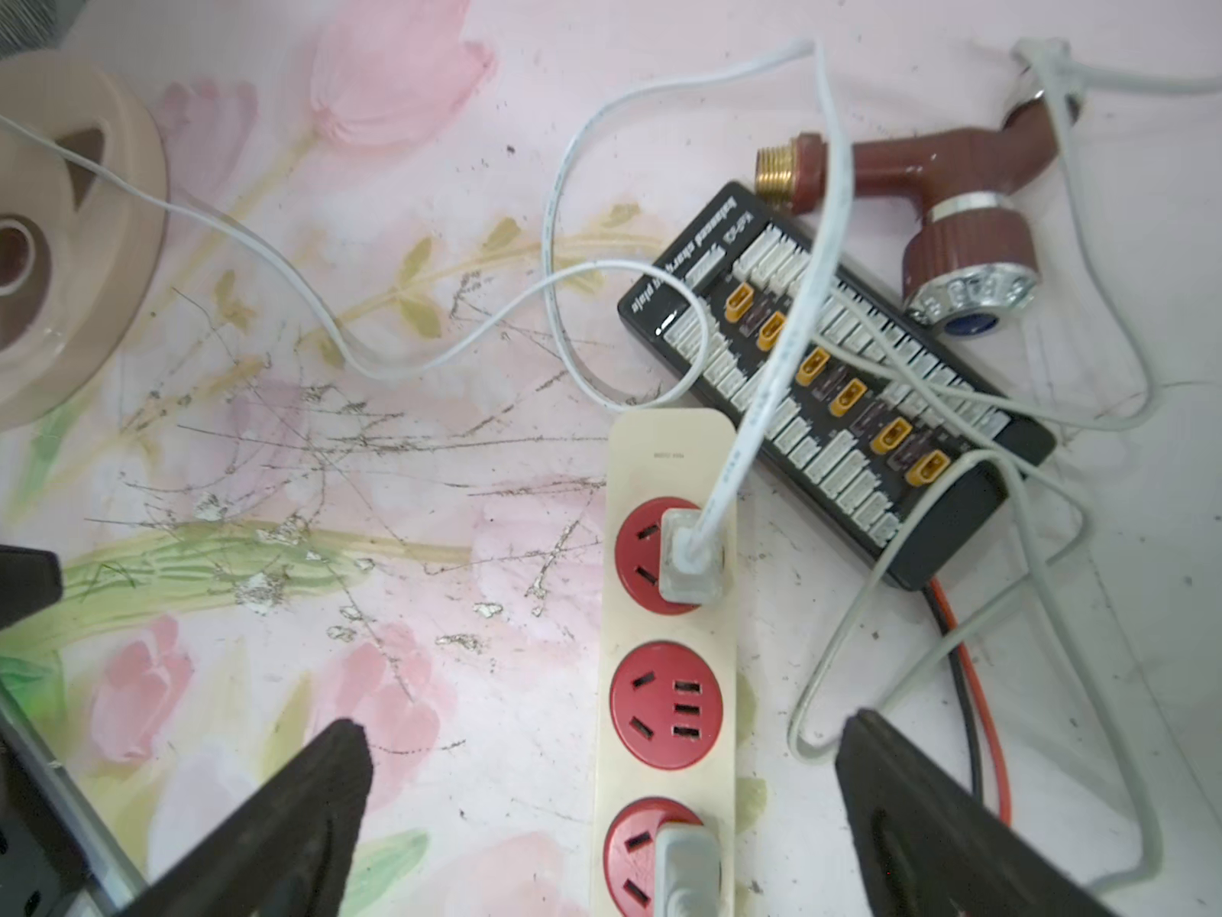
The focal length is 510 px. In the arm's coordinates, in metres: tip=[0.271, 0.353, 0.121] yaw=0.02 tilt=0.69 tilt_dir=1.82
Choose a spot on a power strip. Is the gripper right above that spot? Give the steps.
Power strip: pixel (668, 651)
Where the gripper would land: (646, 662)
Error right in the picture ≈ 0.008 m
Error up in the picture ≈ 0.004 m
Picture right, in the arm's axes = (cos(yaw), sin(yaw)) = (cos(0.02), sin(0.02)) = (1.000, 0.020)
Picture up, in the arm's axes = (-sin(yaw), cos(yaw)) = (-0.020, 1.000)
Move = error right × picture right + error up × picture up = 0.008 × (1.000, 0.020) + 0.004 × (-0.020, 1.000) = (0.008, 0.004) m
Target = tip + move = (0.271, 0.353) + (0.008, 0.004) = (0.279, 0.357) m
Length of the move = √(0.008² + 0.004²) = 0.009 m
Lined up (within 0.02 m)? 0.009 < 0.02, so yes
